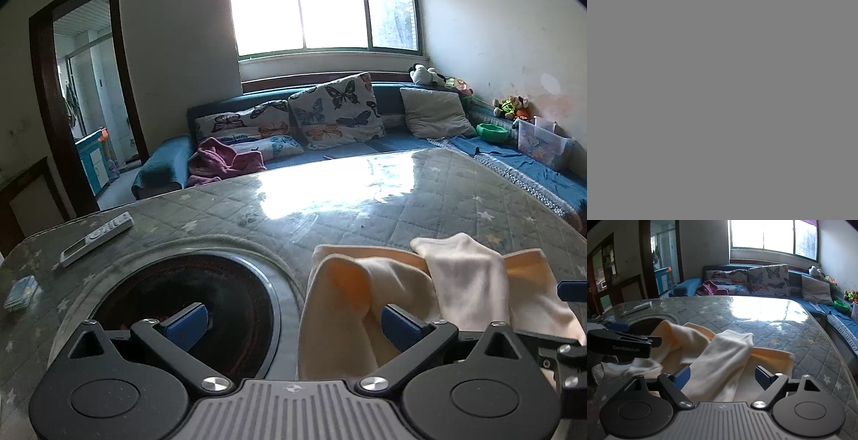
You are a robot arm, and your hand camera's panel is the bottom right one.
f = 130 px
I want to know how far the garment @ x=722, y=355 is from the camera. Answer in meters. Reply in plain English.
In this image, the depth of the garment @ x=722, y=355 is roughly 0.215 m.
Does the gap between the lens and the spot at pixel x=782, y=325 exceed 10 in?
yep
